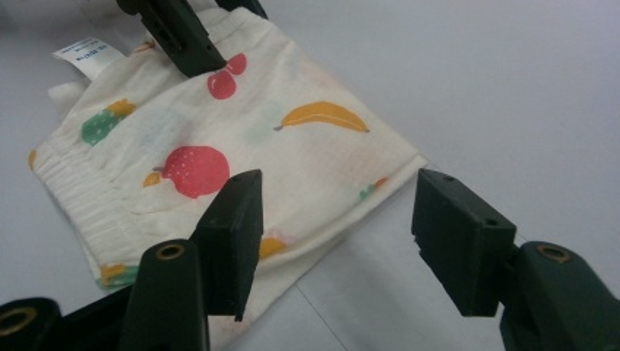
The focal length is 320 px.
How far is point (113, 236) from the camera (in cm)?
14.0
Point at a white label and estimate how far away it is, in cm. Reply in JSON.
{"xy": [91, 54], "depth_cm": 19.8}
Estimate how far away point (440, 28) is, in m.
0.224
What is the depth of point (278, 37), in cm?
19.5
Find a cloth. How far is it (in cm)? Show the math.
Position in the image: (163, 132)
Edge pixels: (91, 263), (312, 61)
Apparent size = √((312 - 91)² + (263 - 61)²) = 299 px
Real size ≈ 15.1 cm
Distance from the camera = focal length · real size / apparent size = 320 · 15.1 / 299 = 16.2 cm
